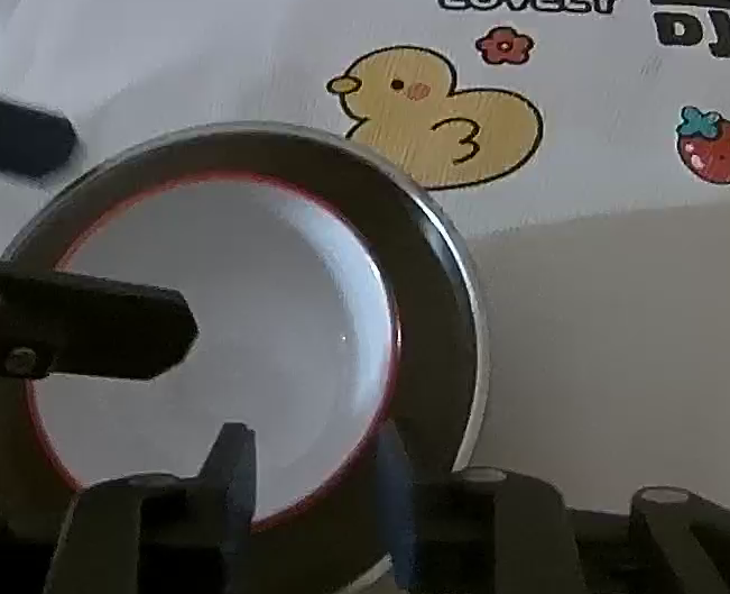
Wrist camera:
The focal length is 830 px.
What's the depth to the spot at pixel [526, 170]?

Roughly 254 millimeters

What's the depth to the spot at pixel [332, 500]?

Roughly 149 millimeters

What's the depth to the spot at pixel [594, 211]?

Roughly 244 millimeters

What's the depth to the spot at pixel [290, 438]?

Roughly 160 millimeters

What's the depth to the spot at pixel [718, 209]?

Roughly 238 millimeters

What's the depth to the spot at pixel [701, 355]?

Roughly 218 millimeters

